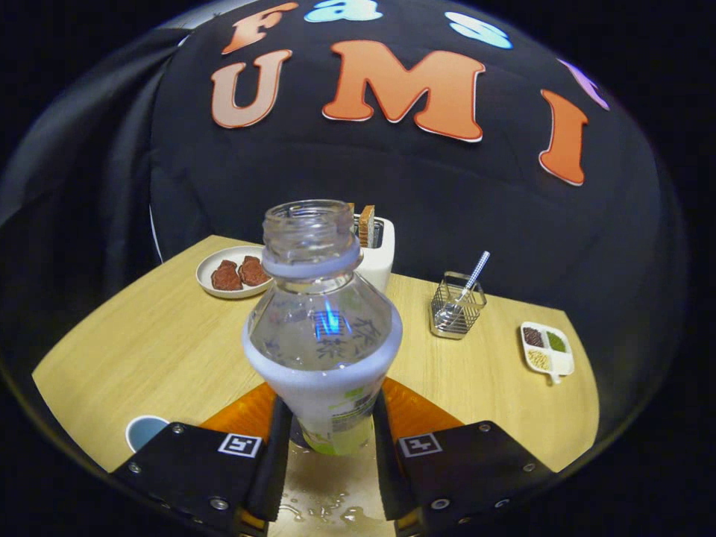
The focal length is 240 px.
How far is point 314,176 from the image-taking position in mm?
573

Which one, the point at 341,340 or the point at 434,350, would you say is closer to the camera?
the point at 341,340

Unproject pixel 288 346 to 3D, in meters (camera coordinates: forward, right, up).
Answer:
(0.075, -0.023, -0.030)

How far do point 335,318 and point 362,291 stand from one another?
1.6cm

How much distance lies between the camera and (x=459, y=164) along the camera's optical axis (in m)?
0.46

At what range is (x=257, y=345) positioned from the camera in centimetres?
7.9

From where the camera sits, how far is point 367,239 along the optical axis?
0.39 meters

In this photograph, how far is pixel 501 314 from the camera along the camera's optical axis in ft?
1.63

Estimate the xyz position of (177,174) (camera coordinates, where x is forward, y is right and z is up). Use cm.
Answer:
(67.7, -67.4, 42.9)

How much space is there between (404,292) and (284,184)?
0.45 meters

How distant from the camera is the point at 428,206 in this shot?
0.53 meters

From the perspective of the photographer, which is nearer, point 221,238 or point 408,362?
point 408,362

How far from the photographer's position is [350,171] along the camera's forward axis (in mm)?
543

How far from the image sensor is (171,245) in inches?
34.44

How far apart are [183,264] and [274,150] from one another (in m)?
0.42

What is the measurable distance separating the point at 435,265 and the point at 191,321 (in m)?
0.57

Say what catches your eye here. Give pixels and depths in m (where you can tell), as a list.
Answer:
- cup (143,429)
- uncapped bottle (324,329): 0.076 m
- table (163,335): 0.320 m

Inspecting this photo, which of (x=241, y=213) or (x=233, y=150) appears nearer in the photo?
(x=233, y=150)
